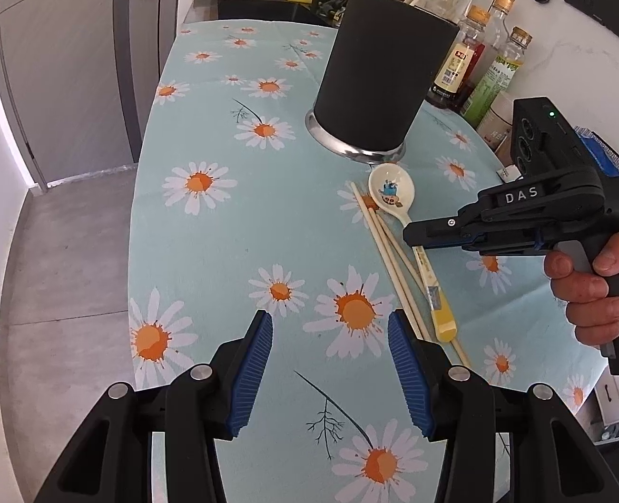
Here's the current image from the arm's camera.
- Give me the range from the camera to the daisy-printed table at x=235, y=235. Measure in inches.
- 8.2 in.
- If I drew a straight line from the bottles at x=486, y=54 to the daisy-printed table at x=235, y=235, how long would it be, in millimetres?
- 496 mm.
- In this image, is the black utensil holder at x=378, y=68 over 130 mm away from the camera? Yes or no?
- Yes.
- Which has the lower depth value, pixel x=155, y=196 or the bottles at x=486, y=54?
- Pixel x=155, y=196.
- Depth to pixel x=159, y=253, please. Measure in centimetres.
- 18.8 cm.
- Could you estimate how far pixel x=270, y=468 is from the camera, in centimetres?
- 12.9 cm.
